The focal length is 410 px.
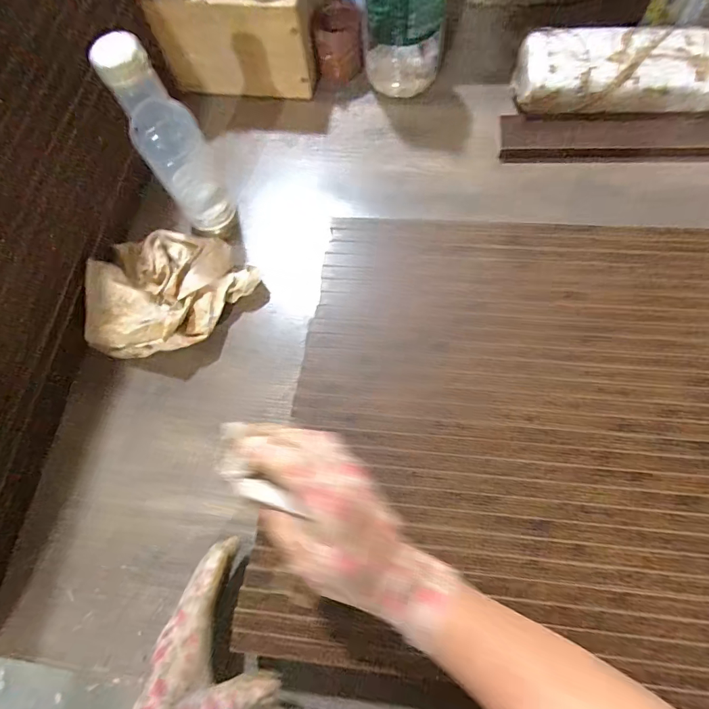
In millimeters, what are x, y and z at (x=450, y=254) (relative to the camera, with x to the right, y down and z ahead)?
(104, -109, 443)

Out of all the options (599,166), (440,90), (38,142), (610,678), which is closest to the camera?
(610,678)

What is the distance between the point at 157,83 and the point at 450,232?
12.79 inches

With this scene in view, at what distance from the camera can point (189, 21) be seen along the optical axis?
52.9 cm

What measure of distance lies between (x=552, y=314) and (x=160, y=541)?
0.461 m

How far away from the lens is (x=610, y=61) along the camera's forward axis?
503 millimetres

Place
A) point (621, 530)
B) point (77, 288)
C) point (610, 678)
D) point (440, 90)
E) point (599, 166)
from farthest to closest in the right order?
point (440, 90)
point (599, 166)
point (77, 288)
point (621, 530)
point (610, 678)

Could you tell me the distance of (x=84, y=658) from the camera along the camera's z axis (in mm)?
391

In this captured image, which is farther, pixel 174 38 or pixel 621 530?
pixel 174 38

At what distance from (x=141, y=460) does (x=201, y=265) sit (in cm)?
22.5

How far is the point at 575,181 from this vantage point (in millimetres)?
520

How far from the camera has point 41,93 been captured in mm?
406

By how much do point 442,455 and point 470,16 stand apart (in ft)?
2.260

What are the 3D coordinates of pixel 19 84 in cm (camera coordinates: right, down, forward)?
(-31.4, -25.4, 38.2)

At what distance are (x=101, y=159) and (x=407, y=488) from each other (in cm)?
51.2

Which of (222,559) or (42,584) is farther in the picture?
(42,584)

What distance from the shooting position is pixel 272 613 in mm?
332

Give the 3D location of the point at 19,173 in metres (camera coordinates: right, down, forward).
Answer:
(-0.318, -0.172, 0.386)

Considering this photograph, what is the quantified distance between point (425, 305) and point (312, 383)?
5.67 inches

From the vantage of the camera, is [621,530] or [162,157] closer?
[621,530]

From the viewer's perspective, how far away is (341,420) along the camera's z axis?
1.246 feet

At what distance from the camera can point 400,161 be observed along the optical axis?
54.6cm

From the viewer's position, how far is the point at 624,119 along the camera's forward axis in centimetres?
52.0
